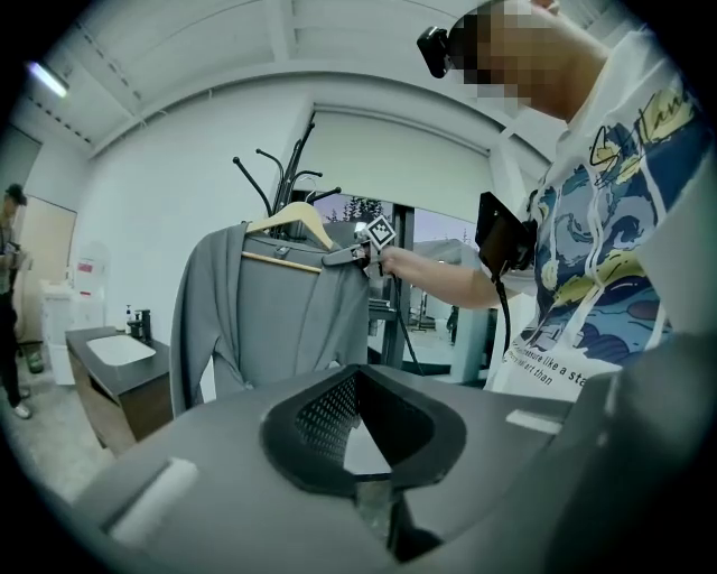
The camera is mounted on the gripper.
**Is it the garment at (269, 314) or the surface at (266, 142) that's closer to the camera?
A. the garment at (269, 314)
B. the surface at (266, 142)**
A

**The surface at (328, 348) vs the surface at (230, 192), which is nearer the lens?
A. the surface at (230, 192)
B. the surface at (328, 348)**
B

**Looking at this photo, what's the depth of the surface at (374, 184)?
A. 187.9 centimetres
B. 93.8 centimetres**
B

